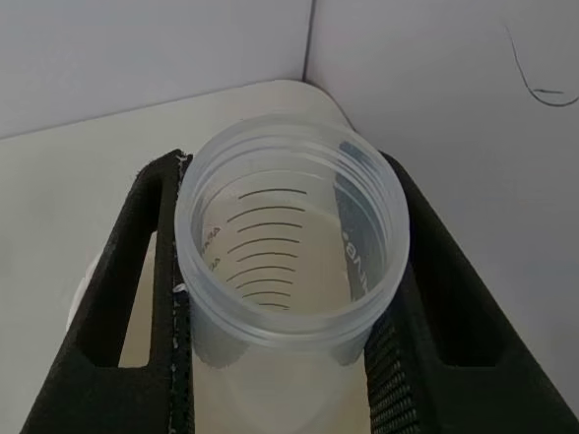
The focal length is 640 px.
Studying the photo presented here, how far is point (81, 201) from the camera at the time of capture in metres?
0.271

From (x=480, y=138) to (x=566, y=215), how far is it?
0.136 feet

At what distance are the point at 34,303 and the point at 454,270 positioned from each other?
18.9 cm

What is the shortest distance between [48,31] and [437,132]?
0.537ft

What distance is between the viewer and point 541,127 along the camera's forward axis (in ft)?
0.632

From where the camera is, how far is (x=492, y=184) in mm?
221

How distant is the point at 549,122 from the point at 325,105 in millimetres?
146

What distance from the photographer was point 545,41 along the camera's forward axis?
182mm

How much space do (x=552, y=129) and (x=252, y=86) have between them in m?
0.173

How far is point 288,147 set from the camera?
113 mm

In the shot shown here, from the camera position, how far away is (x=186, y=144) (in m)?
0.299

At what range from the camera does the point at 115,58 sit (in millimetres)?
285

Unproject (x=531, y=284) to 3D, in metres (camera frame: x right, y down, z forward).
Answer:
(0.077, 0.022, 0.216)

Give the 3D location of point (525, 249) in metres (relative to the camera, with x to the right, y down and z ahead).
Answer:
(0.074, 0.010, 0.215)

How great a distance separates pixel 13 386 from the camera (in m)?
0.218

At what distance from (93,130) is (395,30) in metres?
0.145

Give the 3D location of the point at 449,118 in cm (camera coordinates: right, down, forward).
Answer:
(5.5, -3.5, 23.3)

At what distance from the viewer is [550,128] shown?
0.618 ft

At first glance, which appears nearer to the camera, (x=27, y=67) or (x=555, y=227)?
(x=555, y=227)
